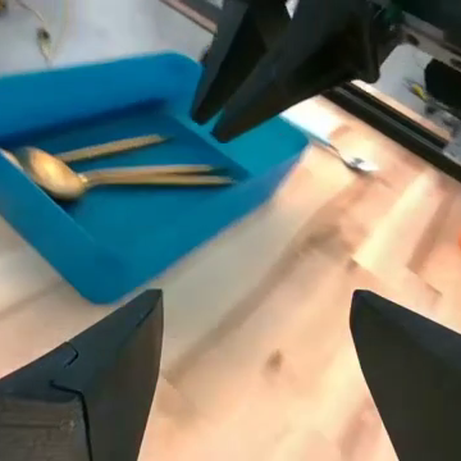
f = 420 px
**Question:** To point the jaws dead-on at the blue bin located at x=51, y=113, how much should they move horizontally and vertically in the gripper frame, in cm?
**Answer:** 16.1 to the left and 3.1 up

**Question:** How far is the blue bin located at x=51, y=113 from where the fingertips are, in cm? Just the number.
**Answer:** 32.7

